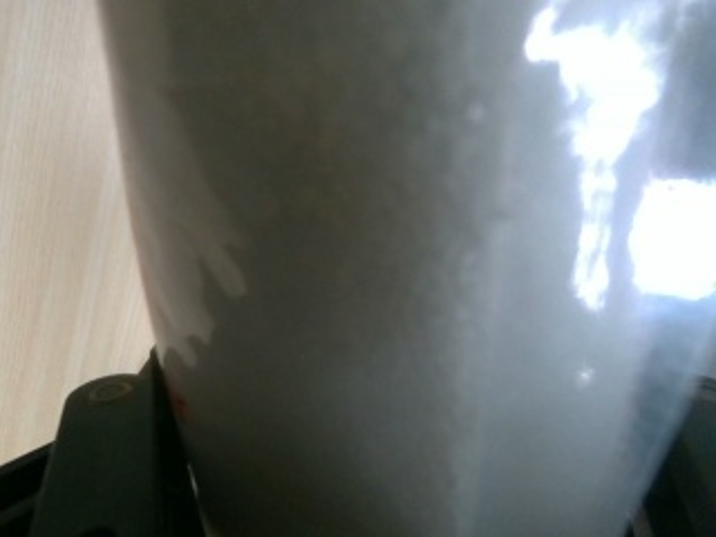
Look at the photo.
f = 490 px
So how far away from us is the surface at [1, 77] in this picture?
153 millimetres

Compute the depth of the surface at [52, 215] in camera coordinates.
191 millimetres

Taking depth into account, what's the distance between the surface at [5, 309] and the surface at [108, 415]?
158 millimetres

